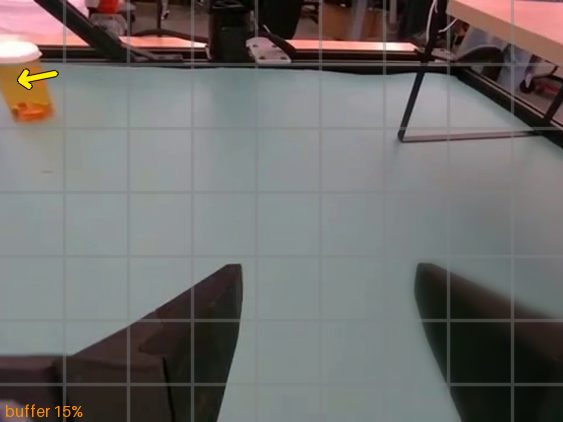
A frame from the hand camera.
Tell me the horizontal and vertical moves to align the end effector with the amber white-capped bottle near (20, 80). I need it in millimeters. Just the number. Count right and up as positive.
(-270, +49)

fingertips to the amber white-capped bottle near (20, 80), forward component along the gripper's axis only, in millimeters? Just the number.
284

